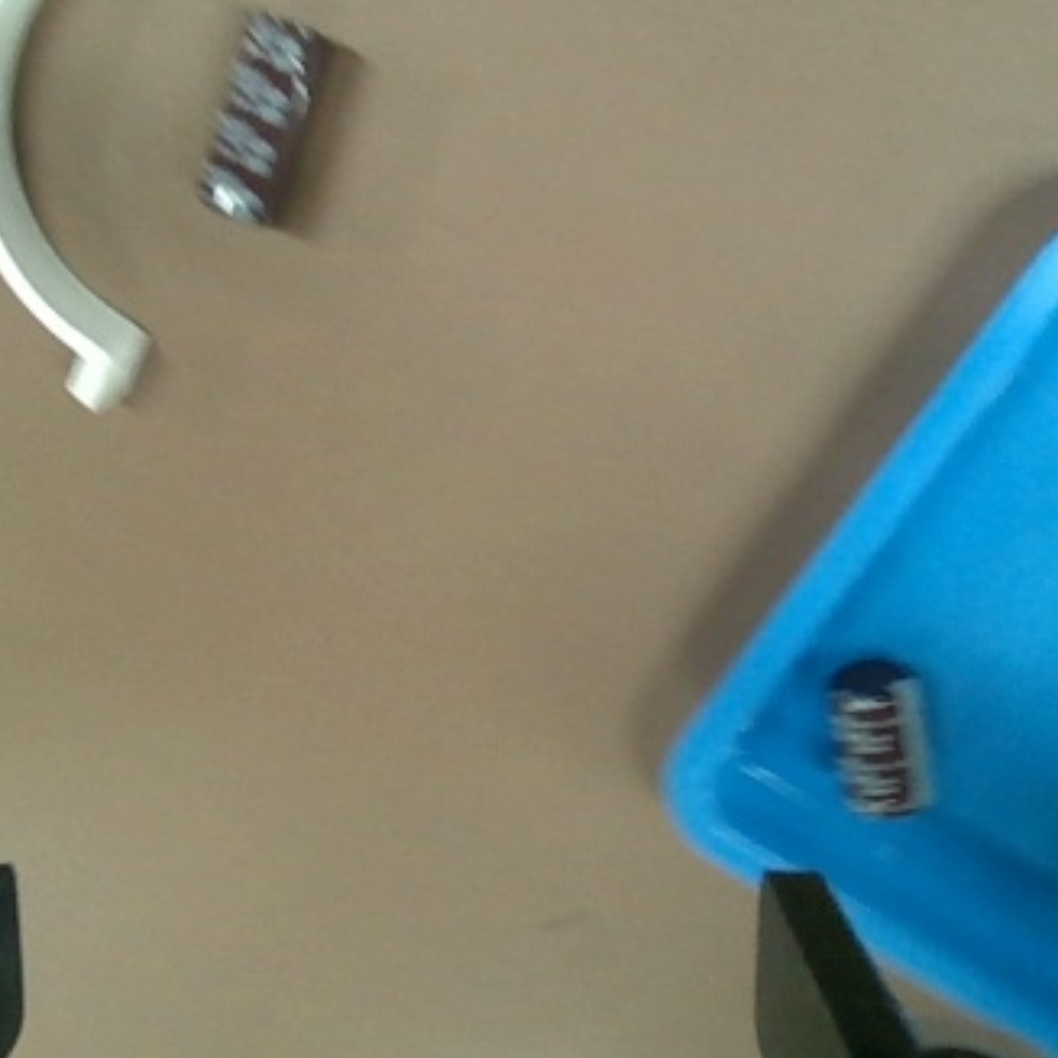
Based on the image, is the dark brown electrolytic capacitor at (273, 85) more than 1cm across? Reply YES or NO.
YES.
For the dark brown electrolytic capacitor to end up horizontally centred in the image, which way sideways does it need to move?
Right.
